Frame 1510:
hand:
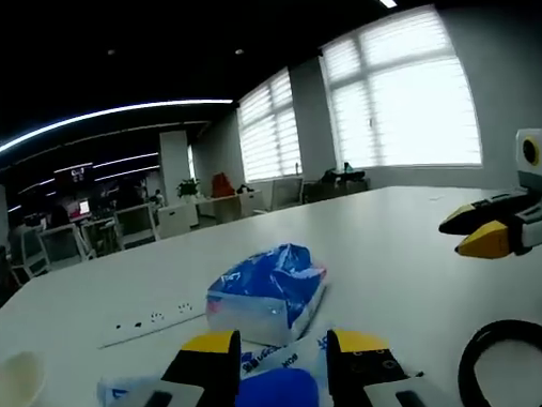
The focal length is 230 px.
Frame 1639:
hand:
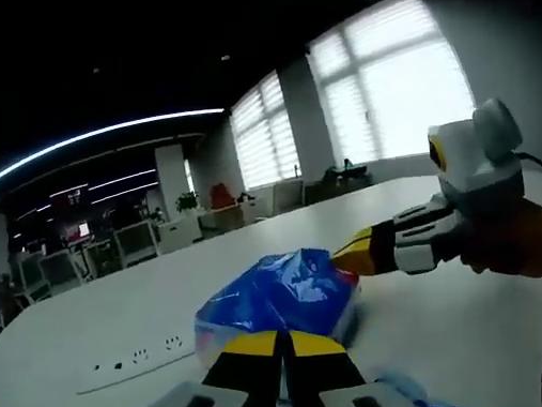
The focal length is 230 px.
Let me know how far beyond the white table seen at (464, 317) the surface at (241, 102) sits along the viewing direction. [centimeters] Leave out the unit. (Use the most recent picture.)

412.4

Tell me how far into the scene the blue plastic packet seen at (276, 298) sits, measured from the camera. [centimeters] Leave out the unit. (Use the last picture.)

13.6

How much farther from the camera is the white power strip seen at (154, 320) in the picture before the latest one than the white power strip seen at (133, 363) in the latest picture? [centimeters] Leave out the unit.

8.3

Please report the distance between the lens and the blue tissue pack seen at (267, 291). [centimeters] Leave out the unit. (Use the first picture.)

19.3

